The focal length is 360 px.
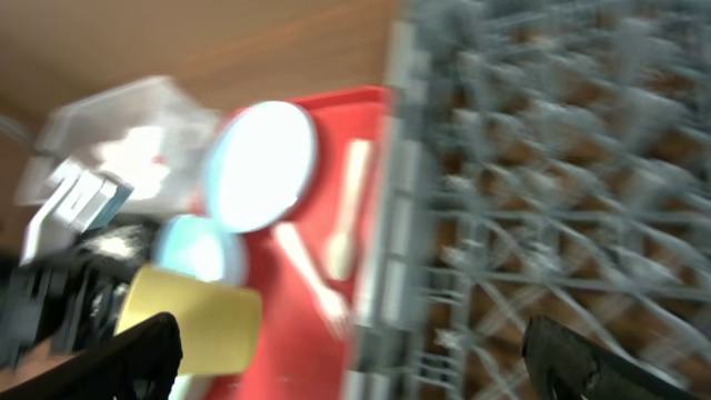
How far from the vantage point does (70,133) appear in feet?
2.133

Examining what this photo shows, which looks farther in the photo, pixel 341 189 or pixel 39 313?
pixel 341 189

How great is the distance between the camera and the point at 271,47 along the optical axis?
57.8 cm

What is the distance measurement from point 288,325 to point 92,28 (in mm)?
686

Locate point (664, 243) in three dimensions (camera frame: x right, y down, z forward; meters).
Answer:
(0.218, 0.031, 0.248)

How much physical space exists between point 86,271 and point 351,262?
0.221 metres

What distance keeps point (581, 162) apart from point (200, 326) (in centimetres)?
31.7

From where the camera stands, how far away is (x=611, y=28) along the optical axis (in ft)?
1.026

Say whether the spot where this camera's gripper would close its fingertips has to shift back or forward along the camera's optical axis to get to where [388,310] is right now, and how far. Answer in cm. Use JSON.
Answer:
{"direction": "forward", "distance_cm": 17.9}

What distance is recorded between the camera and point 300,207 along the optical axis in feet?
1.414

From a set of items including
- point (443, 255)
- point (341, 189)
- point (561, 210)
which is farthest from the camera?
point (341, 189)

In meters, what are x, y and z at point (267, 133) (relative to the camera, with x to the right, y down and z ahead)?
(-0.117, -0.090, 0.497)

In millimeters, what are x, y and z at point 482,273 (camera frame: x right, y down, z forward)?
(108, 62, 297)

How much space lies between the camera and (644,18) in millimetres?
307

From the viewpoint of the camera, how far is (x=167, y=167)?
49.0cm

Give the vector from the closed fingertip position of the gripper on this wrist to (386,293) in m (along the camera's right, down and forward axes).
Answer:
(0.026, 0.036, 0.176)

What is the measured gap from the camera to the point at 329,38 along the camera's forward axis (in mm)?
516

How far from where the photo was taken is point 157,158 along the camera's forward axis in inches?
18.74

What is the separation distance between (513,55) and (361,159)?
18.4 cm

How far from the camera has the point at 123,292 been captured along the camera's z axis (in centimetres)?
25.9

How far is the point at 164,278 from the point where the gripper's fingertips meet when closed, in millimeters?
183

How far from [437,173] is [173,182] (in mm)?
364

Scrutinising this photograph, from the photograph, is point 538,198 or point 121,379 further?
point 538,198

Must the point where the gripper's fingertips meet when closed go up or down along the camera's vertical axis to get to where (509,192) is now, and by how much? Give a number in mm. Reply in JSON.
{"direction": "up", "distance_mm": 40}

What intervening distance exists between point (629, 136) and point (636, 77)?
45 millimetres

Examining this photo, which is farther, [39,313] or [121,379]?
[39,313]

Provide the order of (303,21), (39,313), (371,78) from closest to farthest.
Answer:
(39,313)
(371,78)
(303,21)
